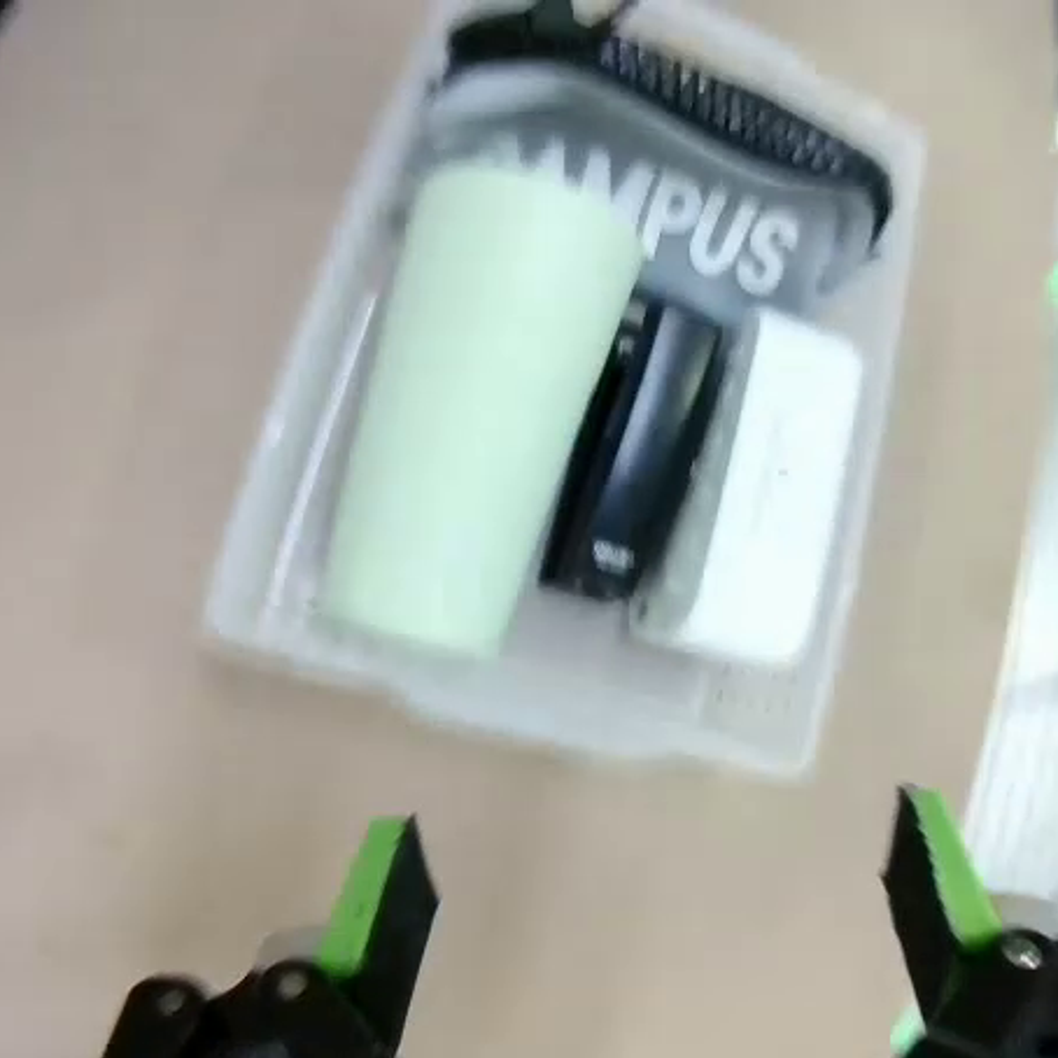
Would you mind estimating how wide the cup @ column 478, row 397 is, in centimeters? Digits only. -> 7.5
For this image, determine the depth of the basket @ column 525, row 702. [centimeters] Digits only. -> 34.8
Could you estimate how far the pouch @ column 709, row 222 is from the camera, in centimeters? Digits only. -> 32.3
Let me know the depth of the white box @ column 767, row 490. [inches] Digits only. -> 12.3
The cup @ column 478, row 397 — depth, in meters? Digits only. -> 0.262
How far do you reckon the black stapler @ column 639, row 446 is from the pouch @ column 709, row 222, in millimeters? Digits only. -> 102
